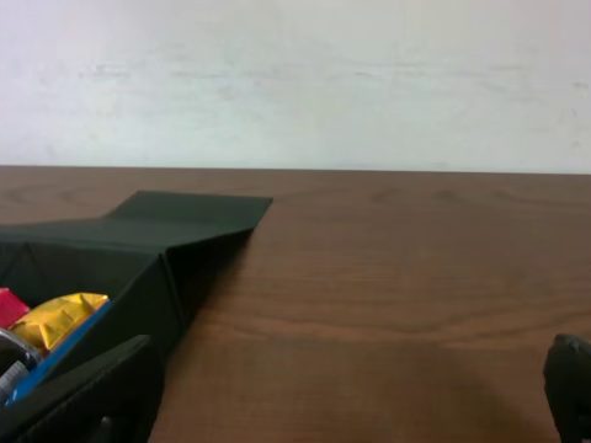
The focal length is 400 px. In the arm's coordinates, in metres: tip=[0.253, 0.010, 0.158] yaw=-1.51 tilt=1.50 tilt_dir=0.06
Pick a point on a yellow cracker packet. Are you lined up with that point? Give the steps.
Yellow cracker packet: at (49, 321)
Going straight down, the gripper lands: below the image
Offset right in the image ≈ -0.213 m
Offset up in the image ≈ 0.138 m
Image right, in the arm's axes = (cos(yaw), sin(yaw)) = (cos(-1.51), sin(-1.51)) = (0.061, -0.998)
Image up, in the arm's axes = (-sin(yaw), cos(yaw)) = (0.998, 0.061)
Move = offset right · image right + offset up · image up = -0.213 · (0.061, -0.998) + 0.138 · (0.998, 0.061) = (0.125, 0.221) m
New position = tip + move = (0.253, 0.010) + (0.125, 0.221) = (0.378, 0.231) m
Length of the move = √(0.125² + 0.221²) = 0.254 m
Lined up (within 0.02 m)? 0.254 ≥ 0.02, so no
